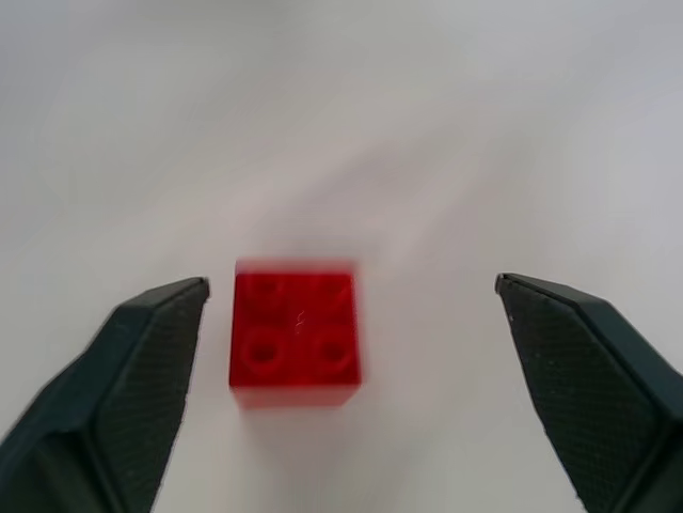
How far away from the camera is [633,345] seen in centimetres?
6.6

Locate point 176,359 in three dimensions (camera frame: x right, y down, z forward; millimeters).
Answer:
(-31, 20, 82)

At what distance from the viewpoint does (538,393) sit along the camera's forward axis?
85 mm

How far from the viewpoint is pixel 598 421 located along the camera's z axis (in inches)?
2.63

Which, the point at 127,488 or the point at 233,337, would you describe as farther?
the point at 233,337

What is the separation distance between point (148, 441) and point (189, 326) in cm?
2.8

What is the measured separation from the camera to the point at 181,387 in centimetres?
8.6

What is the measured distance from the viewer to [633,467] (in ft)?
0.198

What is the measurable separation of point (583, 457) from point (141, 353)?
0.075 m

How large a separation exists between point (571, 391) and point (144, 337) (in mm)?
73

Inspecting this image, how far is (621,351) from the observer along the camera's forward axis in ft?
0.211

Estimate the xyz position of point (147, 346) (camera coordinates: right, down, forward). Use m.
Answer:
(-0.031, 0.015, 0.068)

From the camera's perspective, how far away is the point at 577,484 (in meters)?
0.072

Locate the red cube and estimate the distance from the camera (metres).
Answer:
(296, 337), 0.104 metres

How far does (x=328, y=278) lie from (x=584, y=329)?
0.060 meters

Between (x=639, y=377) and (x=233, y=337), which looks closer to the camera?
(x=639, y=377)

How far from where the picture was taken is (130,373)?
0.063 m
